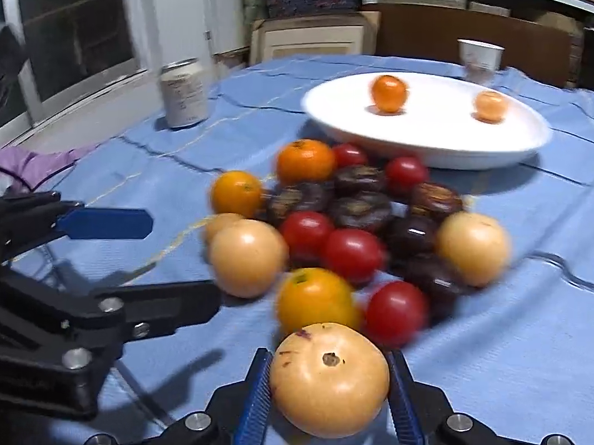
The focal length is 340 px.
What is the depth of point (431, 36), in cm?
113.0
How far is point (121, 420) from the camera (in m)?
0.124
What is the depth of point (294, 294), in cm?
14.3
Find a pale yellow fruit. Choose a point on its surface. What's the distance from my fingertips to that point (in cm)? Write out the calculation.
Where the fingertips would meet: pixel (333, 366), depth ≈ 12.9 cm
Pale yellow fruit: pixel (329, 379), depth ≈ 10.1 cm
Forward = object depth - fingertip depth = 10.1 - 12.9 = -2.8 cm
Right of the fingertips ≈ -0.1 cm
Down from the fingertips ≈ -0.4 cm
Total distance = √(forward² + right² + down²) = √((-2.8)² + (-0.1)² + (-0.4)²) = 2.8 cm
